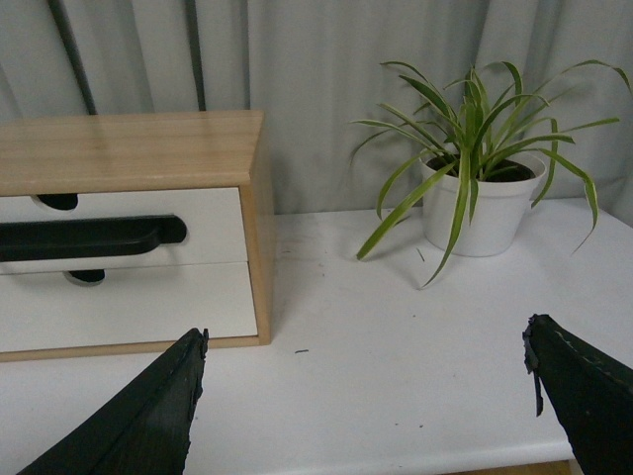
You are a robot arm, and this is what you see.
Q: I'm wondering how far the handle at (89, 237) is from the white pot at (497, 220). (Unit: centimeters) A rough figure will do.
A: About 49 cm.
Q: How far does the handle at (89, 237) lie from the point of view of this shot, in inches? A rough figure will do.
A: About 14 in.
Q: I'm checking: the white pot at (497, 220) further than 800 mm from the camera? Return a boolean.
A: False
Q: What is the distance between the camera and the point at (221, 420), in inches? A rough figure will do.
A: About 15 in.
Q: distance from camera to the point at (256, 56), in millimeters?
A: About 539 mm.
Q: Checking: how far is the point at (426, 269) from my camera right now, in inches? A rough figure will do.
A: About 22 in.
